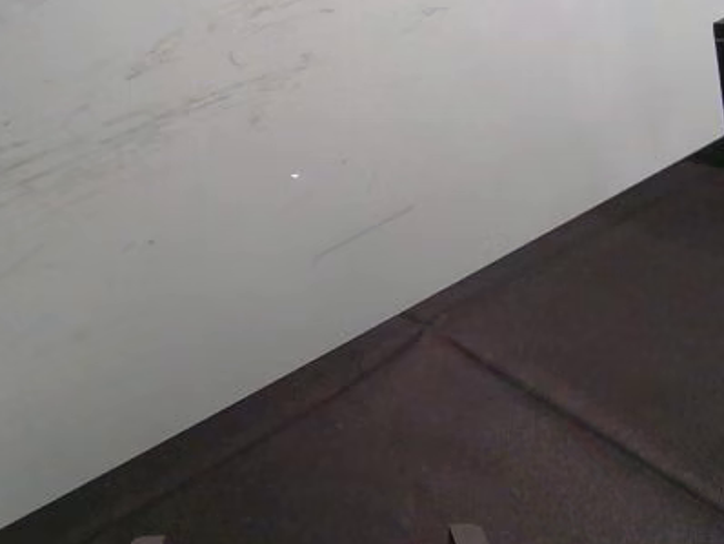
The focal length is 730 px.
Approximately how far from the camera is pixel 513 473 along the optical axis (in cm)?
39.4

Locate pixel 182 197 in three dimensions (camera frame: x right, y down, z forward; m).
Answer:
(-0.175, -0.073, 0.692)

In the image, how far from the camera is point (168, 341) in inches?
28.59

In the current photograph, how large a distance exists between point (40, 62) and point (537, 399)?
0.497 m

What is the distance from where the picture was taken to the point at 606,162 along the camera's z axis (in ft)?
2.903

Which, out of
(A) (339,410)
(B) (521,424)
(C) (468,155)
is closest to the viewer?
(B) (521,424)

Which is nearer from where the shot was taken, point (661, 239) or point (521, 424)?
point (521, 424)

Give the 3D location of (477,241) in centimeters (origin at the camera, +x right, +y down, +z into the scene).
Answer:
(12.8, -3.5, 83.7)

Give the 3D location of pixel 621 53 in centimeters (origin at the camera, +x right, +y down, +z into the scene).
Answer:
(28.9, -24.5, 84.8)

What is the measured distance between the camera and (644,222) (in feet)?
1.870

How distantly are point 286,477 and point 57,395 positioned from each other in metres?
0.343

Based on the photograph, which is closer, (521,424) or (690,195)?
(521,424)

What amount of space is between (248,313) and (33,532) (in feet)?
1.011

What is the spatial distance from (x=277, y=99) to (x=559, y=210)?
0.368m

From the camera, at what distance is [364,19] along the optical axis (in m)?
0.716

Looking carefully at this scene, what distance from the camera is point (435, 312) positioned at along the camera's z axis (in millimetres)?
585

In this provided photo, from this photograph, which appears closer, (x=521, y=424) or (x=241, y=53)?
(x=521, y=424)

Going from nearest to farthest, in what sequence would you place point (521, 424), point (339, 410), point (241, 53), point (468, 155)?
1. point (521, 424)
2. point (339, 410)
3. point (241, 53)
4. point (468, 155)

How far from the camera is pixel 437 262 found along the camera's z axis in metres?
0.822

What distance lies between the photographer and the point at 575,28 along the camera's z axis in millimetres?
816

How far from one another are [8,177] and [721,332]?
0.569 m

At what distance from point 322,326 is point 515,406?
370 mm

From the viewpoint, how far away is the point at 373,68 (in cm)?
73.4
